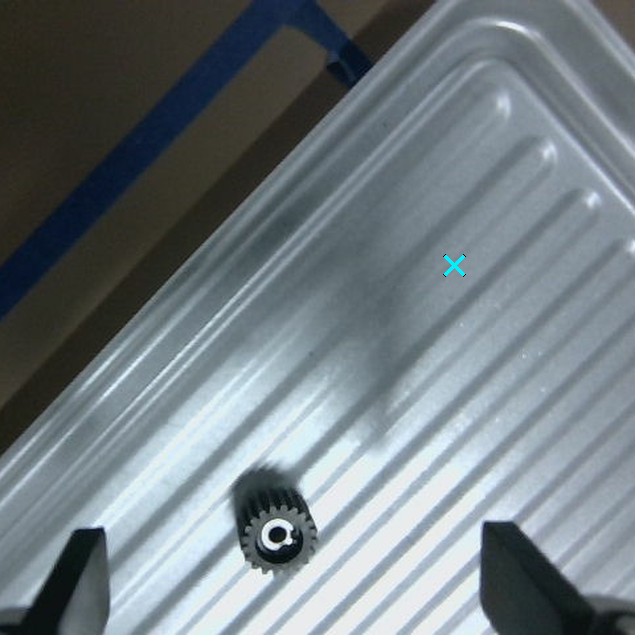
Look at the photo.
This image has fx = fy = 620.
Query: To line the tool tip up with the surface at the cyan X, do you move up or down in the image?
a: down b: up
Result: b: up
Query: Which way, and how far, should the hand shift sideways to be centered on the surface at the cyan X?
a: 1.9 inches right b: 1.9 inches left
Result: a: 1.9 inches right
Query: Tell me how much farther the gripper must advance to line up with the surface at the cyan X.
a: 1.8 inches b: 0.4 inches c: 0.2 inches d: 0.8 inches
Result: d: 0.8 inches
